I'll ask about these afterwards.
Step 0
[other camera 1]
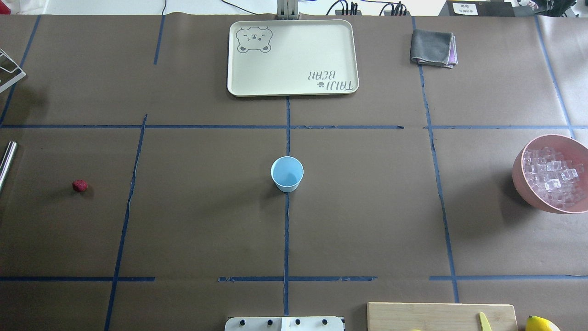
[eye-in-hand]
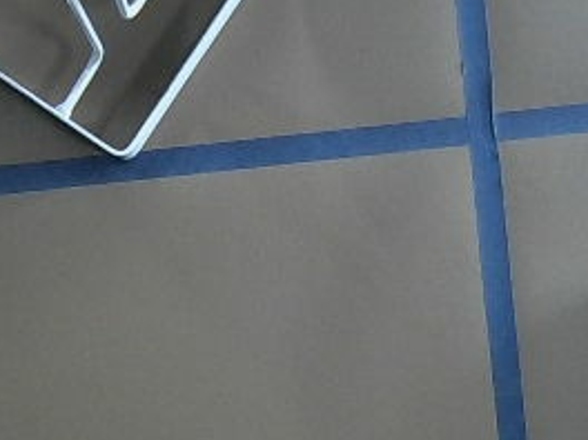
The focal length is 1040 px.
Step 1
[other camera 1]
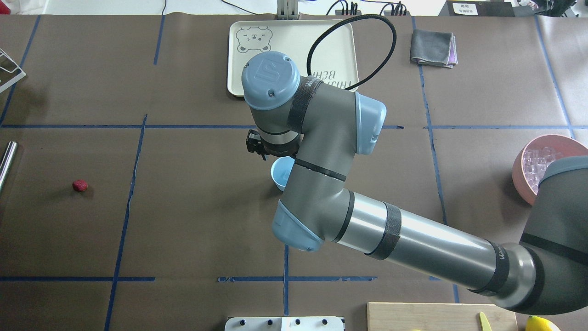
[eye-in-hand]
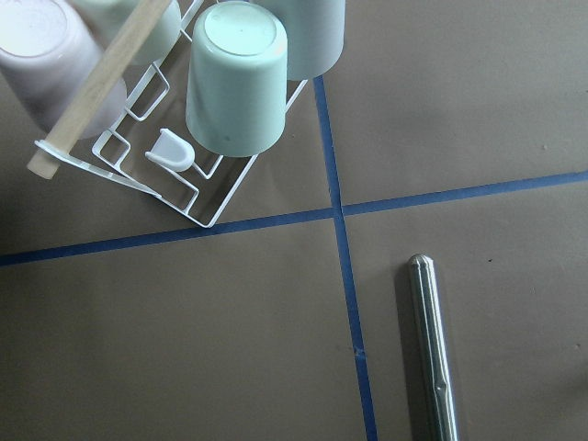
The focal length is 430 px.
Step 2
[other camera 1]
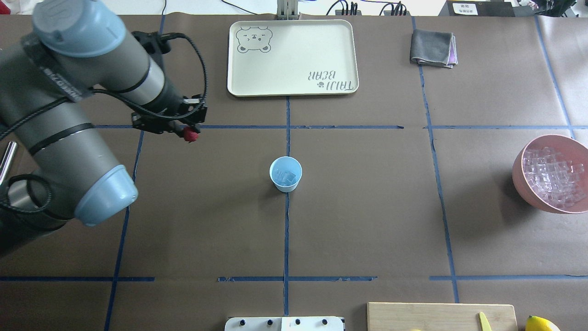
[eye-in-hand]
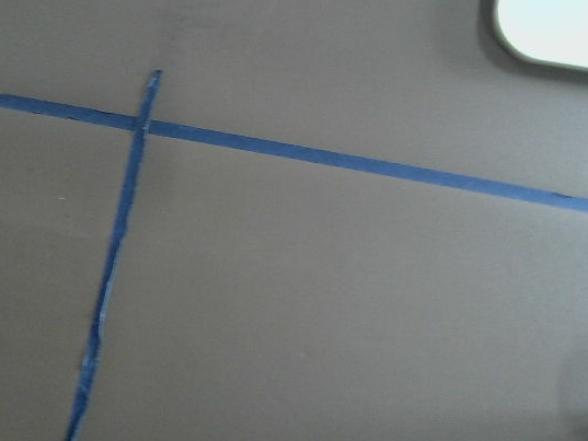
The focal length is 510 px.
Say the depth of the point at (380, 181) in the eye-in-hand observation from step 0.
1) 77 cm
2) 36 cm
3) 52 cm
2)
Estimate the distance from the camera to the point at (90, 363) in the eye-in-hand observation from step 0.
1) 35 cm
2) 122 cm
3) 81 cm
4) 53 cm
1)
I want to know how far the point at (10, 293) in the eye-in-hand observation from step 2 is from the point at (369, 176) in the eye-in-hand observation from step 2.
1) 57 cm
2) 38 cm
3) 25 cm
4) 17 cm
3)
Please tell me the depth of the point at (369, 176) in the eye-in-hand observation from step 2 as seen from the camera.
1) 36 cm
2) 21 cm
1)
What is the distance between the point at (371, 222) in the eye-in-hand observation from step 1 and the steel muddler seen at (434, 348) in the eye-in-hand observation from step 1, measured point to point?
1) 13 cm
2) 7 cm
1)
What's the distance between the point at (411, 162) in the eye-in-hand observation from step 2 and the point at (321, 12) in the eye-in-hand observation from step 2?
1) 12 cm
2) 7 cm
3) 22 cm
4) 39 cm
1)
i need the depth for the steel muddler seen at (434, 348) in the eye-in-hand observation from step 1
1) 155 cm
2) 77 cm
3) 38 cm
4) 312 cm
3)
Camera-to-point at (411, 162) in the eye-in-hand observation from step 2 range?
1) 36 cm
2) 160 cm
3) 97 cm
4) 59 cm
1)
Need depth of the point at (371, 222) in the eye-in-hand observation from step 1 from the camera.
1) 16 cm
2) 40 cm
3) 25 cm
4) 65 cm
2)
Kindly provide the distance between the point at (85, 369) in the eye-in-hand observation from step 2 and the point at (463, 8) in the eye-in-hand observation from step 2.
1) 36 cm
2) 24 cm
1)
